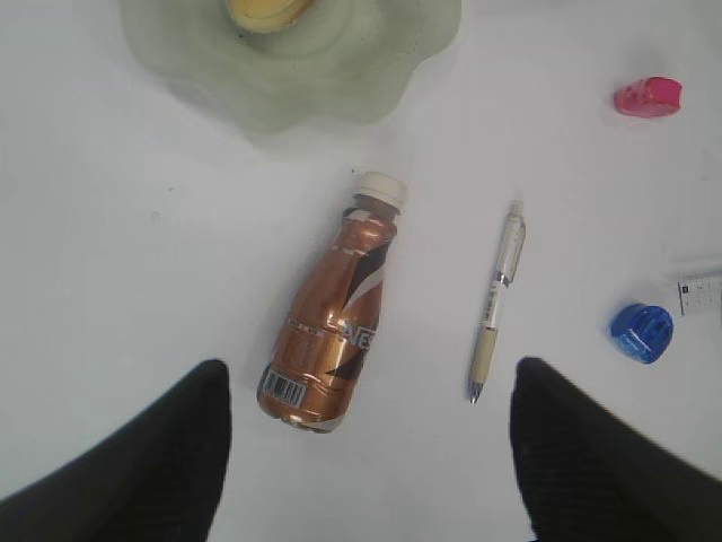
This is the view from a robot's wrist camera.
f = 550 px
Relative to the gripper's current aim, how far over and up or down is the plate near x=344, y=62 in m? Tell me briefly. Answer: The offset is 0.016 meters left and 0.057 meters up.
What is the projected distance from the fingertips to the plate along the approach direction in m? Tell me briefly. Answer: Around 0.308 meters to go.
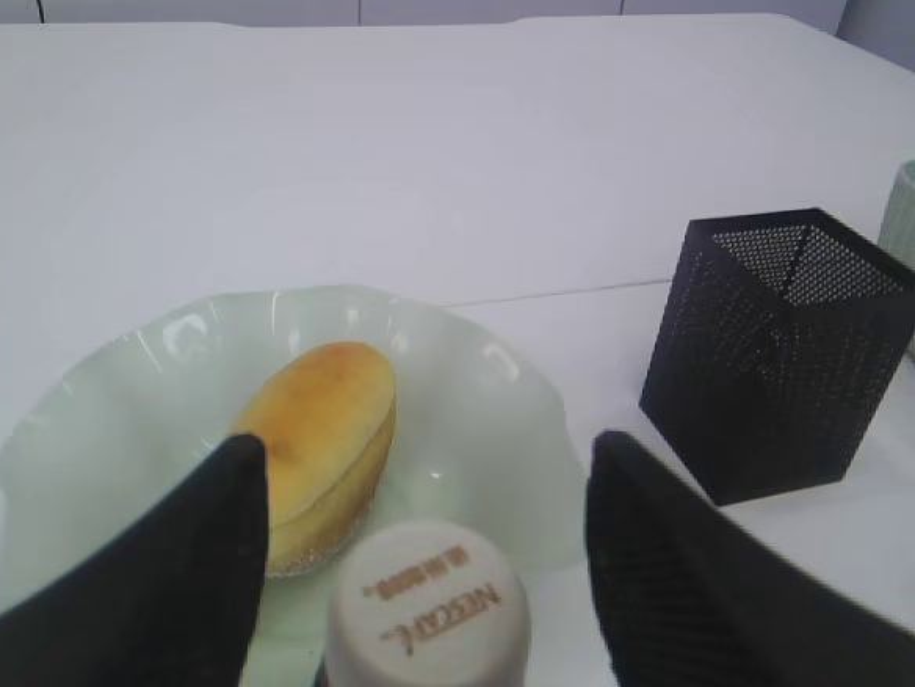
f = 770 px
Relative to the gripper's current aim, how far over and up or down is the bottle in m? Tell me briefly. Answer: The offset is 0.000 meters right and 0.013 meters down.
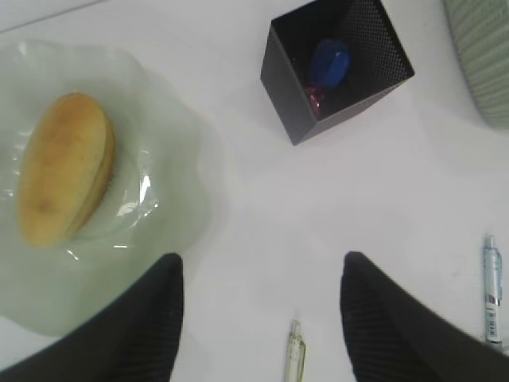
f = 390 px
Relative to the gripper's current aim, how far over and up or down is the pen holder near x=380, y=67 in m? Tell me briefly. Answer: The offset is 0.086 meters right and 0.046 meters up.
